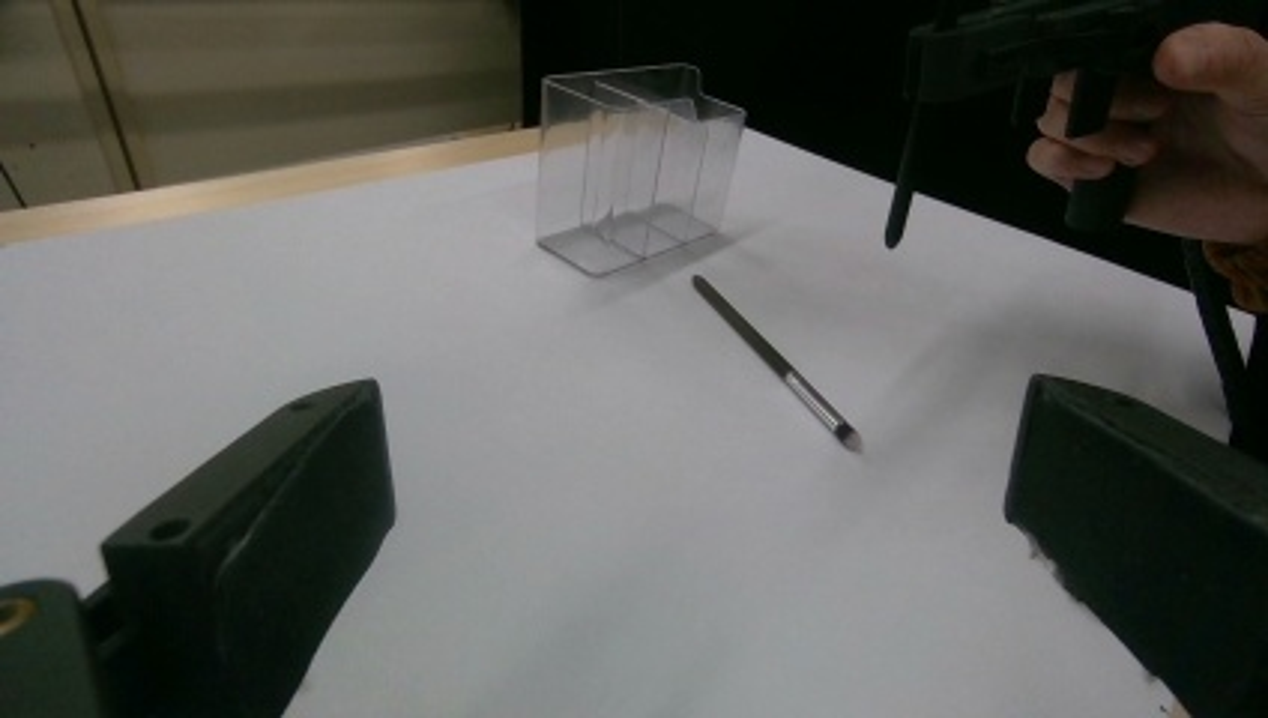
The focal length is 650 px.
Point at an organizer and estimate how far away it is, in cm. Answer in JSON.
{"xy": [641, 139], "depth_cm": 35.2}
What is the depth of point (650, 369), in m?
0.32
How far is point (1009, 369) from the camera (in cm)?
37.1
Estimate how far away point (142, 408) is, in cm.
25.5
